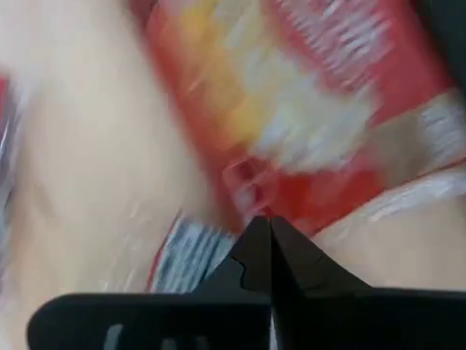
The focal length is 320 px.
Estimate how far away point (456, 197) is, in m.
0.15
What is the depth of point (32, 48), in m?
0.15
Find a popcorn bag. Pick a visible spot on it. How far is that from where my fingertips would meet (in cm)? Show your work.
Where the fingertips would meet: at (264, 230), depth ≈ 10.9 cm
Popcorn bag: at (325, 118), depth ≈ 13.0 cm
Ahead = object depth - fingertip depth = 13.0 - 10.9 = 2.1 cm
Right of the fingertips ≈ 2.8 cm
Down from the fingertips ≈ -4.2 cm
Distance = √(ahead² + right² + down²) = √(2.1² + 2.8² + (-4.2)²) = 5.5 cm
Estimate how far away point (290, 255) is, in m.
0.07
